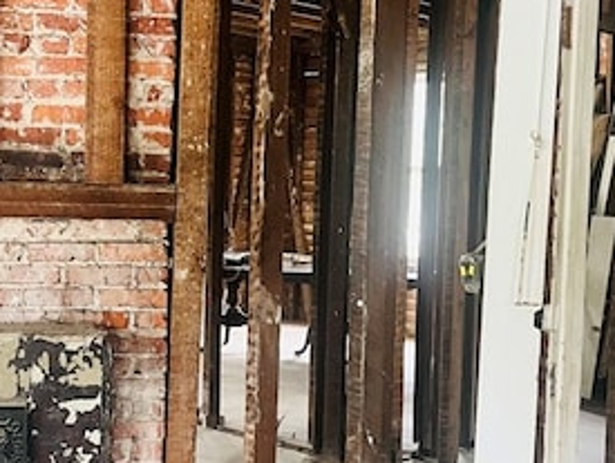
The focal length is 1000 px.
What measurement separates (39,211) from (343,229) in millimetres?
2438

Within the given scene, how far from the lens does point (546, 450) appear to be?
2.43 meters

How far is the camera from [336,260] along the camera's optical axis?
517 centimetres

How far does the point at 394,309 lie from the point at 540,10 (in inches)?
42.8

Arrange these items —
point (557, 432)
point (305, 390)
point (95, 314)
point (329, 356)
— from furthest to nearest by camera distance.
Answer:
point (305, 390), point (329, 356), point (95, 314), point (557, 432)

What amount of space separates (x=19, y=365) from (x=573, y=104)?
1.59m

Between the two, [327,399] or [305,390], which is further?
[305,390]

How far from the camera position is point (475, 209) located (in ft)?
18.1

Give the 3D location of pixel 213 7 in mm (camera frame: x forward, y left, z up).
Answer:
(2966, 280, 663)

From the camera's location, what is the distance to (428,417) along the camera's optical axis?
17.8 feet

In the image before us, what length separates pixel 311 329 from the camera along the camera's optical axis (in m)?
5.45

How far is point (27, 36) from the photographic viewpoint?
112 inches

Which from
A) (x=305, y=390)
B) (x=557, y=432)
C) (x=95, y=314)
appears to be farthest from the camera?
(x=305, y=390)

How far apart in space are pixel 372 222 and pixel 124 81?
833 mm

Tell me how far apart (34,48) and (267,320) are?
1.07 metres

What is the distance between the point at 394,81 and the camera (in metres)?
2.91

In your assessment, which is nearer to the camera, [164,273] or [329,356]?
[164,273]

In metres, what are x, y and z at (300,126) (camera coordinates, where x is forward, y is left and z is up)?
(10.38, 0.08, 1.08)

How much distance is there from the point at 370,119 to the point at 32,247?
1.04 m

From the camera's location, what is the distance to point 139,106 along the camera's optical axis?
116 inches

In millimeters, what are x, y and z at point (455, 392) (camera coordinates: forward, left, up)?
(4978, -710, -784)

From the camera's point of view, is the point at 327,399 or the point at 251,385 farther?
the point at 327,399

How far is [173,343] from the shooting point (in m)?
2.96
